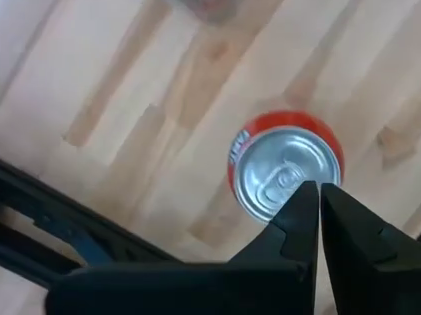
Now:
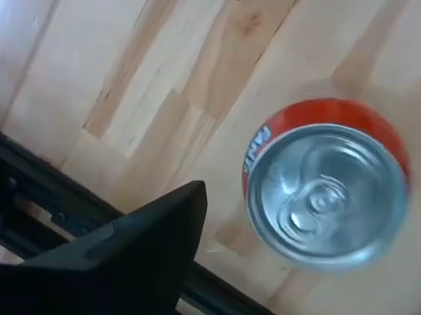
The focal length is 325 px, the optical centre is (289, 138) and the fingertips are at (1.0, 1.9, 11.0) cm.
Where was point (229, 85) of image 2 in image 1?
[200, 100]
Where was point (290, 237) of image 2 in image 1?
[264, 206]
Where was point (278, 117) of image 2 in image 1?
[251, 123]
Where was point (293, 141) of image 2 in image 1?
[265, 139]
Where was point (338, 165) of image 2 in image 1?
[295, 155]
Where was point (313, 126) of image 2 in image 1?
[278, 128]
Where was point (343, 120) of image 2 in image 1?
[297, 124]
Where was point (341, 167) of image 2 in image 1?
[298, 156]
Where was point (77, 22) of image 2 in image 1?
[60, 47]
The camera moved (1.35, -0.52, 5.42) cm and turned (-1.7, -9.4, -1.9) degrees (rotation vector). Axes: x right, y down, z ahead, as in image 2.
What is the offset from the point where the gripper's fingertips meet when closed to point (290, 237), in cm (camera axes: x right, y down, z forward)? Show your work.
Same point in image 1: (264, 206)
Lens distortion: small
With the camera's turn undone = (264, 206) rotated by (1.7, 9.4, 1.9) degrees = (315, 196)
Parallax in y = 196 - 237 = -41 px
Pixels from centre = 196 - 138 = 58 px
Depth = (focal length · move down - pixels from centre · move ahead) / parallax = (325 · (-0.52) - 58 · 5.42) / (-41) = (-169 - 314.36) / (-41) = -483.36 / (-41) = 11.8 cm
Right of the camera = (x - centre x) · depth / focal length = (290 - 289) · 11.8 / 325 = 0.0 cm
Down from the camera = (y - centre y) · depth / focal length = (237 - 138) · 11.8 / 325 = 3.6 cm
From the fingertips = (right, down, depth) - fingertips = (0.0, 3.6, 11.8) - (1.0, 1.9, 11.0) = (-1.0, 1.7, 0.8) cm
Between the fingers? no
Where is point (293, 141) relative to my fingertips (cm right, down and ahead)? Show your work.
Same point in image 1: (265, 139)
Lens distortion: small
With the camera's turn undone = (265, 139) rotated by (1.7, 9.4, 1.9) degrees = (319, 129)
Parallax in x = 319 - 293 = 26 px
Pixels from centre = 319 - 289 = 30 px
Depth = (focal length · move right - pixels from centre · move ahead) / parallax = (325 · 1.35 - 30 · 5.42) / 26 = (438.75 - 162.6) / 26 = 276.15 / 26 = 10.6 cm
Right of the camera = (x - centre x) · depth / focal length = (293 - 289) · 10.6 / 325 = 0.1 cm
Down from the camera = (y - centre y) · depth / focal length = (141 - 138) · 10.6 / 325 = 0.1 cm
From the fingertips = (right, down, depth) - fingertips = (0.1, 0.1, 10.6) - (1.0, 1.9, 11.0) = (-0.9, -1.8, -0.4) cm
Between the fingers? no
